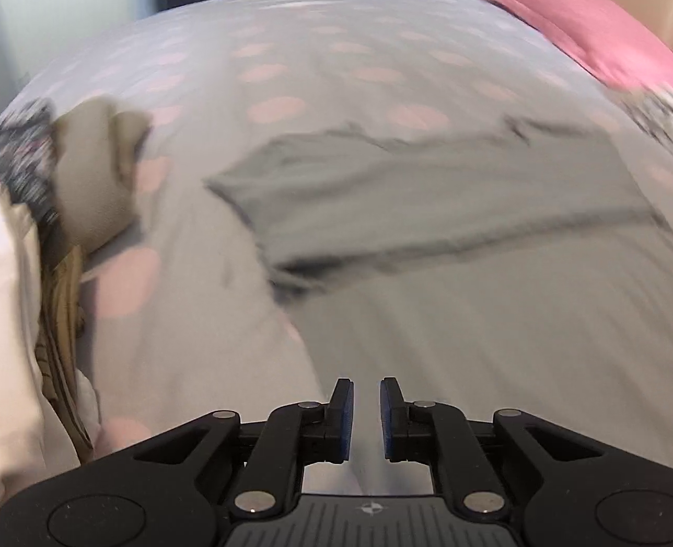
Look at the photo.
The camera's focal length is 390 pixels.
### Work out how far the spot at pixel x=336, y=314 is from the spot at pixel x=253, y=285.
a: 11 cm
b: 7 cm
b

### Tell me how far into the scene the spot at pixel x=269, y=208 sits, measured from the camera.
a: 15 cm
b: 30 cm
b

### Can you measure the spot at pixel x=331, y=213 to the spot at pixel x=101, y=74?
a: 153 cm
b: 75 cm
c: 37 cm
b

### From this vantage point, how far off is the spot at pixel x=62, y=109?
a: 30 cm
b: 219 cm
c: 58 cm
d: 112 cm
c

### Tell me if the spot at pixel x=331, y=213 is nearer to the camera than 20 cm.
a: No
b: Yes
a

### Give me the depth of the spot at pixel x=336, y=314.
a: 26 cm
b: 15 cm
a

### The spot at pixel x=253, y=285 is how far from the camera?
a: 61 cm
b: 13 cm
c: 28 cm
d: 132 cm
c

